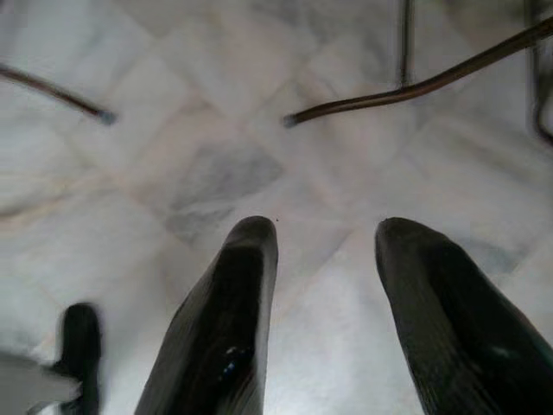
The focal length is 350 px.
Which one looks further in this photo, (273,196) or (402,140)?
(402,140)

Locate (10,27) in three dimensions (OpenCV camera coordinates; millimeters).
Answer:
(-640, -427, 838)

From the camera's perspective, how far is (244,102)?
790 mm

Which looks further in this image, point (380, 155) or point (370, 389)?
point (380, 155)

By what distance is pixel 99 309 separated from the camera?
2.076 ft

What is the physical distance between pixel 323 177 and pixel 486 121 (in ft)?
1.441

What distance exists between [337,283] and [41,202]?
1.999ft

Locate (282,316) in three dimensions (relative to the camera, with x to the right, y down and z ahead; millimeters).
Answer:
(10, 207, 644)

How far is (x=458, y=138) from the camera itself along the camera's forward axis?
0.816 metres

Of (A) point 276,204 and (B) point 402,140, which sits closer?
(A) point 276,204

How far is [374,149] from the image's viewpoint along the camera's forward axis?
0.776 metres

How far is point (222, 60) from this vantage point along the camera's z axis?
2.698ft

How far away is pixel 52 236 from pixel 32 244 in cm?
3.8

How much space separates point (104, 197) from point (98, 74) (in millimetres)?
321

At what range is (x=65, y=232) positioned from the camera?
2.216 ft

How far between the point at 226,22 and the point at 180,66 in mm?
160

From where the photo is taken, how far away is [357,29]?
0.843 metres

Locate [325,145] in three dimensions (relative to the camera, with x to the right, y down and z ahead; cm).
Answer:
(10.6, -12.8, 75.9)

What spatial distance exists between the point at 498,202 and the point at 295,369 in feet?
1.934

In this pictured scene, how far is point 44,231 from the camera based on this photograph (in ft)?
2.215

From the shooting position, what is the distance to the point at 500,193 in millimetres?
803
